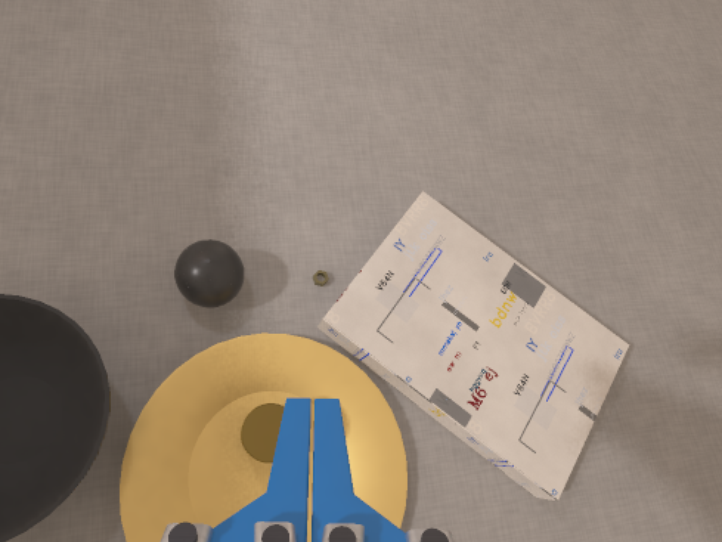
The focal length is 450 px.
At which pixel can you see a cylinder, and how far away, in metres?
(262, 431), 0.309 metres

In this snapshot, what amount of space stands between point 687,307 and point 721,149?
242 mm

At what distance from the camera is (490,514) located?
1.262ft

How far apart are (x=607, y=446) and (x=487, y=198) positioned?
268 millimetres

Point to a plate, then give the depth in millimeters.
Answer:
[211, 464], 337 millimeters

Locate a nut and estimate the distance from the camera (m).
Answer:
[321, 273], 0.419 m

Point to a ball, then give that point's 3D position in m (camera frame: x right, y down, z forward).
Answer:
(208, 273), at (-0.118, 0.003, 0.340)

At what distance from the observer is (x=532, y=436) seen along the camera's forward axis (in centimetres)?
38.8

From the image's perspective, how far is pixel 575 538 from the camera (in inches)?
15.61

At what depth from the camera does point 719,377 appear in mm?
498

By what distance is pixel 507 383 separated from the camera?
1.312 ft

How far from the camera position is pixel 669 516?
0.43 meters

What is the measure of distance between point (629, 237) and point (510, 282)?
192 mm

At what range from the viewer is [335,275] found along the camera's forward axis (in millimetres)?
427

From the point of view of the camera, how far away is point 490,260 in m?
0.44

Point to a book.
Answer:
(479,344)

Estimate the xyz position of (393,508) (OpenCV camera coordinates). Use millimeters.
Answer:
(25, 189, 353)

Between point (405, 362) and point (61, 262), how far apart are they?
30.5 cm

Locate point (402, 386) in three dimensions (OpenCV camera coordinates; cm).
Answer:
(3.5, 9.9, 38.7)
